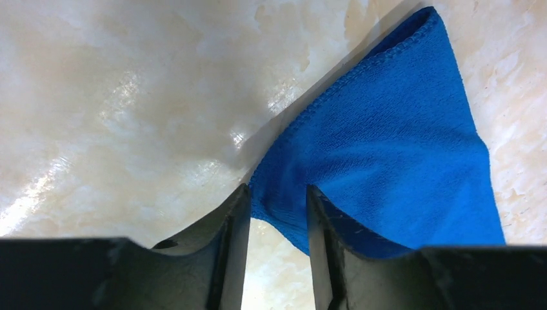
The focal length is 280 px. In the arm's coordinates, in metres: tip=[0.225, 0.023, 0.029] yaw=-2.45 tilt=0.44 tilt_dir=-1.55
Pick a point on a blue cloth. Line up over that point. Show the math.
Blue cloth: at (382, 143)
Where the gripper would land: (271, 176)
Gap right in the image ≈ 0.069 m
Gap up in the image ≈ 0.013 m
Image right, in the arm's axes = (cos(yaw), sin(yaw)) = (cos(-2.45), sin(-2.45)) = (-0.770, -0.638)
Image up, in the arm's axes = (-sin(yaw), cos(yaw)) = (0.638, -0.770)
Move = gap right × image right + gap up × image up = 0.069 × (-0.770, -0.638) + 0.013 × (0.638, -0.770) = (-0.045, -0.054) m
New position = tip + move = (0.225, 0.023) + (-0.045, -0.054) = (0.180, -0.031) m
Length of the move = √((-0.045)² + (-0.054)²) = 0.070 m
Lined up already (within 0.02 m)? 0.070 ≥ 0.02, so no
